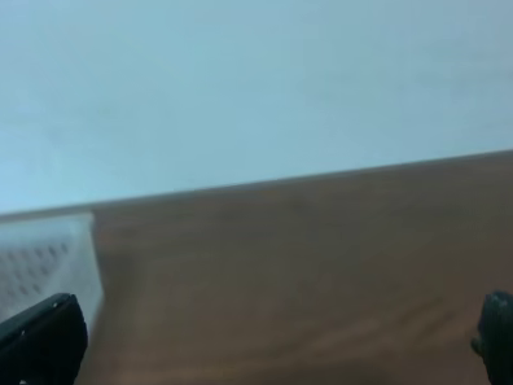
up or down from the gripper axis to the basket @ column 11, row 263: down
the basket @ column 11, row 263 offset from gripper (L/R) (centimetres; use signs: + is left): 26
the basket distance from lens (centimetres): 41
